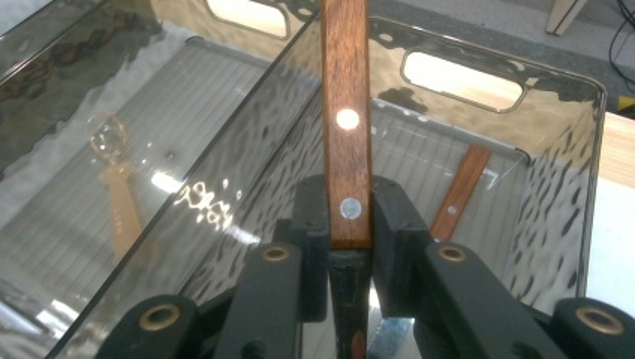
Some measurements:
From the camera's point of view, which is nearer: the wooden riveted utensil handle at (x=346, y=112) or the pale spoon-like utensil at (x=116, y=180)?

The wooden riveted utensil handle, by the look of it.

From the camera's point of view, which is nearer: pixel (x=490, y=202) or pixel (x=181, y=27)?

Pixel (x=490, y=202), by the look of it.

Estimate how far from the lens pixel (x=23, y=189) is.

23.9cm.

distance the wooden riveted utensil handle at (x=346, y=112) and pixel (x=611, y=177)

It's about 25.7cm.

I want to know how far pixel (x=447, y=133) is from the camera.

Roughly 26.6cm from the viewpoint.

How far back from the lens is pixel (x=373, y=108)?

Around 28.2cm.

